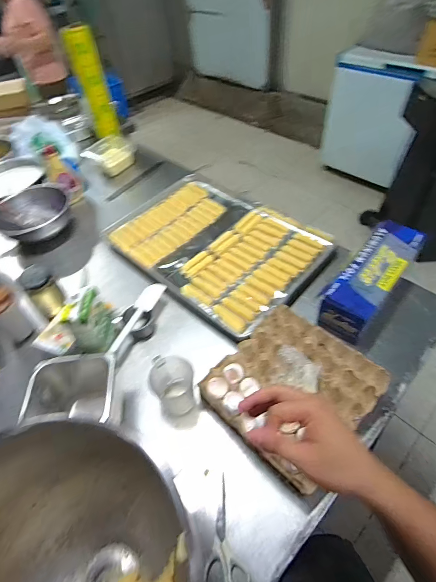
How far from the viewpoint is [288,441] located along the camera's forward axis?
1.079ft

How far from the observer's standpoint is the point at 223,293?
0.91 meters

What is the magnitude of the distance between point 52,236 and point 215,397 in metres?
0.88

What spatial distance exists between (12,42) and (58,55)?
26.0cm

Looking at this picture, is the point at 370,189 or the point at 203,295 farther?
the point at 370,189

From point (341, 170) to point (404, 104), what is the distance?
2.342 ft

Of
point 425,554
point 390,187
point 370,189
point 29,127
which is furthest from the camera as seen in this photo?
point 370,189

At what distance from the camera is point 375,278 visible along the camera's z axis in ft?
2.58

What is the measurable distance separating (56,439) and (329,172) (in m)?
2.48

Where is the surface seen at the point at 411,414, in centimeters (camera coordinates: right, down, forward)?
(85.0, 54.4, 144.1)

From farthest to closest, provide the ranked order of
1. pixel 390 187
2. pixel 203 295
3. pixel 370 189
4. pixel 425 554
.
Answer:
1. pixel 370 189
2. pixel 390 187
3. pixel 203 295
4. pixel 425 554

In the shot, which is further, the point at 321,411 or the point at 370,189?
the point at 370,189

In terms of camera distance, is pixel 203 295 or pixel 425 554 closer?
pixel 425 554

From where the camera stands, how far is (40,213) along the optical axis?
3.710 ft

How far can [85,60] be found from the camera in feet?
4.13

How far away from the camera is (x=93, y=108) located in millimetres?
1390

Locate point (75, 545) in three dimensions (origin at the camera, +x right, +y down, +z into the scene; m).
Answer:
(-0.245, 0.438, 0.557)

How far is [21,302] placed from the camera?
0.86 m

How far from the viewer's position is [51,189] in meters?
1.11

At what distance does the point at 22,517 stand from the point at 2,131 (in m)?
1.66

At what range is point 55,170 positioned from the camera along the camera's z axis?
3.854 ft

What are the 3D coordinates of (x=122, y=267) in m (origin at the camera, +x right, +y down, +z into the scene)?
(-0.296, -0.073, 0.998)

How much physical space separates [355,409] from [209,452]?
306 millimetres
